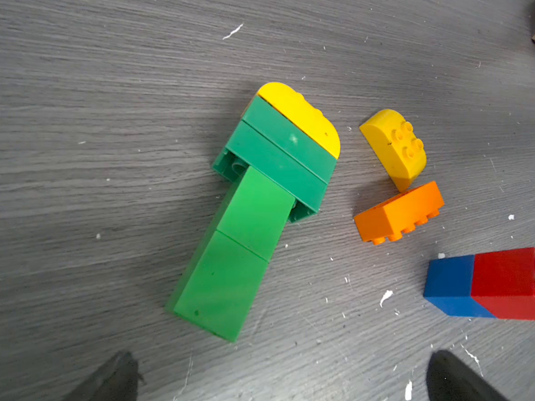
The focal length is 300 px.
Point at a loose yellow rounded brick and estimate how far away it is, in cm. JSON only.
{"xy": [394, 149], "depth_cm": 23.8}
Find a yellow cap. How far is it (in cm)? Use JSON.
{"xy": [301, 118], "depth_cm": 18.4}
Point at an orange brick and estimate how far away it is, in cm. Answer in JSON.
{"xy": [399, 213], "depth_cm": 20.4}
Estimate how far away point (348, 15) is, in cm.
28.8
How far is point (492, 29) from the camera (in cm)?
44.1
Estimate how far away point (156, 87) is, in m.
0.183
